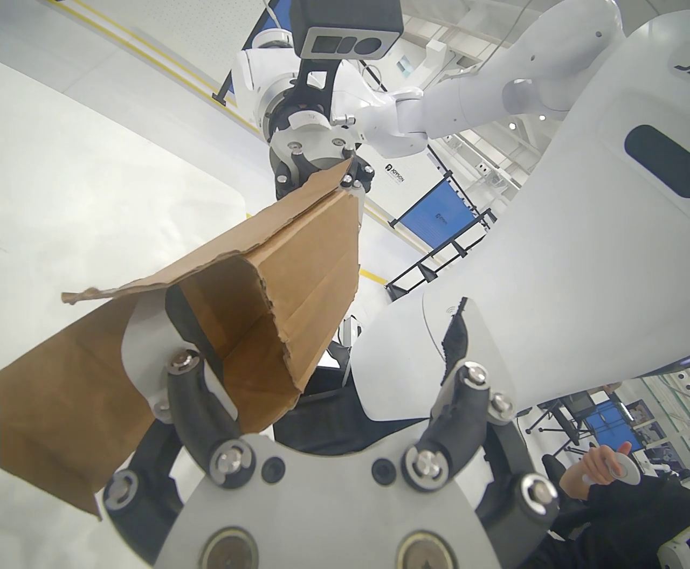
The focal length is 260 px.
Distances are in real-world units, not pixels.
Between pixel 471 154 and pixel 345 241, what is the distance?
5.50 m

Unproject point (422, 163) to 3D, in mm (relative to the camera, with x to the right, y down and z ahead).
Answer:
(1200, -1616, 3279)

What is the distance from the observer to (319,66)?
0.21 metres

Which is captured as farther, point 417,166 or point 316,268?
point 417,166

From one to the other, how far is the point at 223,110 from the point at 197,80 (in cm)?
33.0

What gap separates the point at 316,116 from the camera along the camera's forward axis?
0.746 ft

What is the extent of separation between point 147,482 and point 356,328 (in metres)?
1.56

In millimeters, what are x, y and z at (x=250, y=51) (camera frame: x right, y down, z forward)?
(-89, -266, 274)

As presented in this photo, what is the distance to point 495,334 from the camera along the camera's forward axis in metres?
0.28

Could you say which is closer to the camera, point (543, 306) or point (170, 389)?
point (170, 389)

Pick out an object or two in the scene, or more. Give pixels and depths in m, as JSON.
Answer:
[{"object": "carton", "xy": [302, 259], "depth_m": 0.113}]

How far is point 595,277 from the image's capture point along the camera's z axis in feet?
0.68

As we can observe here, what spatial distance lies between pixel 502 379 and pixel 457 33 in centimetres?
671.7

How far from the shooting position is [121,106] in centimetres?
148.9

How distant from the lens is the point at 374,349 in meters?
0.42

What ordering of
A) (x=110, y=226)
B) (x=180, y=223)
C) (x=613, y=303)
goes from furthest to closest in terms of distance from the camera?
(x=180, y=223), (x=110, y=226), (x=613, y=303)

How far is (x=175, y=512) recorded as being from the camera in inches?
2.37

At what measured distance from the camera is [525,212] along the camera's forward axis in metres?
0.27
